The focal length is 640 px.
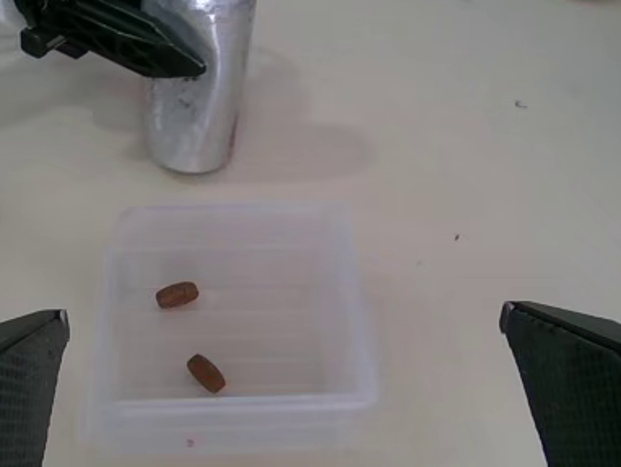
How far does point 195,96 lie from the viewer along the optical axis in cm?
32.0

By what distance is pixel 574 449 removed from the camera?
0.09m

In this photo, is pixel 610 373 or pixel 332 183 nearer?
pixel 610 373

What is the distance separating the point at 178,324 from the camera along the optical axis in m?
0.27

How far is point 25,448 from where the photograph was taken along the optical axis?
0.249 ft

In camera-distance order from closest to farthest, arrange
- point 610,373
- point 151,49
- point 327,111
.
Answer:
point 610,373, point 151,49, point 327,111

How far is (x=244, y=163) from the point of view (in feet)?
1.17

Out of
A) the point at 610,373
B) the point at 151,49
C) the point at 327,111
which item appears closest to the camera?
the point at 610,373

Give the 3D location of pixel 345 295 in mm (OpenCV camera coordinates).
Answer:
(15, 27, 289)

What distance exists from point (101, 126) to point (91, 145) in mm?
18

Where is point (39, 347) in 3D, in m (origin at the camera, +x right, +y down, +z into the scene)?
(-0.038, 0.016, 0.085)

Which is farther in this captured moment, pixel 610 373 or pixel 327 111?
pixel 327 111

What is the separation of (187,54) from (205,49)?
1.1cm

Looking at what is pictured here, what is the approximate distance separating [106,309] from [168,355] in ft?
0.10

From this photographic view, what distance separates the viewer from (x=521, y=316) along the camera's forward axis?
102 mm

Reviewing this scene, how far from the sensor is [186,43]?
0.994 ft

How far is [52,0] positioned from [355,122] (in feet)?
0.61

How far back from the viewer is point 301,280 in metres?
0.29

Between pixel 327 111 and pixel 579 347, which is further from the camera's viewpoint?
pixel 327 111

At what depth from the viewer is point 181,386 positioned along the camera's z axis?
0.810 feet

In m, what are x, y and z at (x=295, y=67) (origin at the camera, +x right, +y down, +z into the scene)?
(-0.011, -0.110, 0.432)

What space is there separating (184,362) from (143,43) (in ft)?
0.48
